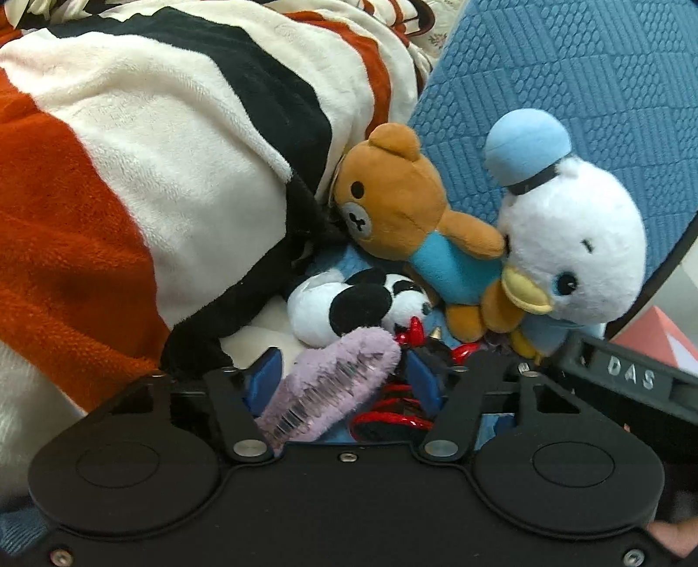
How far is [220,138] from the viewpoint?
14.4cm

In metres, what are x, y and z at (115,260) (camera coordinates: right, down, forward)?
(-0.078, -0.007, 0.088)

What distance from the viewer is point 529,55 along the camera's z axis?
23.9 cm

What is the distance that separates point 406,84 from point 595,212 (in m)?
0.335

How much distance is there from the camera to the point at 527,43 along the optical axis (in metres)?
0.232

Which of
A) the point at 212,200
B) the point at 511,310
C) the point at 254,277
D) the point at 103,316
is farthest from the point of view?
the point at 511,310

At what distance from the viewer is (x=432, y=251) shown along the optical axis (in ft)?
0.921

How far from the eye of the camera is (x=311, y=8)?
1.169 feet

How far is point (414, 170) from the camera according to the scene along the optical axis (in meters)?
0.262

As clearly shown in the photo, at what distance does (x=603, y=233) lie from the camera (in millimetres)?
164

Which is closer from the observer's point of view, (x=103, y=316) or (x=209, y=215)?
(x=103, y=316)

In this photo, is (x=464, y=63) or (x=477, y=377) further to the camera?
(x=464, y=63)

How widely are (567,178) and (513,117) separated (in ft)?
0.195

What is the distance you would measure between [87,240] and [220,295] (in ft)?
0.319

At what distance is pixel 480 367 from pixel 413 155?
0.209 m

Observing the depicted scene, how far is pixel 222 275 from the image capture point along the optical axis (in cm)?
16.8

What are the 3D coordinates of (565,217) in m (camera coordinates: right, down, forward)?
(0.139, -0.041, 0.176)

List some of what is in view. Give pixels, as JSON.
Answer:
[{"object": "purple fuzzy toy", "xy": [331, 384]}]
